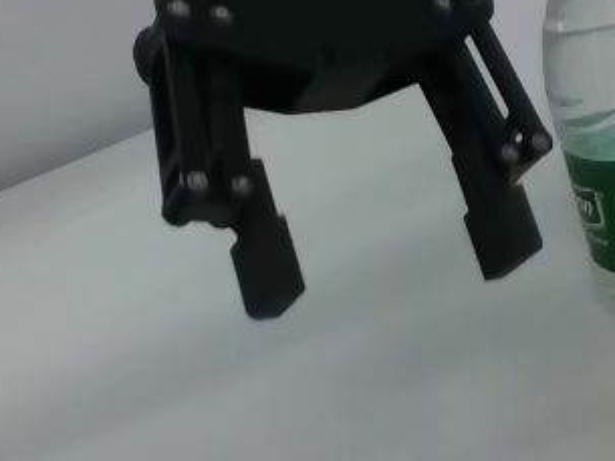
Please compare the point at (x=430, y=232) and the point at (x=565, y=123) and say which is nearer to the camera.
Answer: The point at (x=565, y=123)
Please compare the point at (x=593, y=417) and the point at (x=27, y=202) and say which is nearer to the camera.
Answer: The point at (x=593, y=417)
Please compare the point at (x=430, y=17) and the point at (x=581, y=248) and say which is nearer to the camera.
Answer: The point at (x=430, y=17)
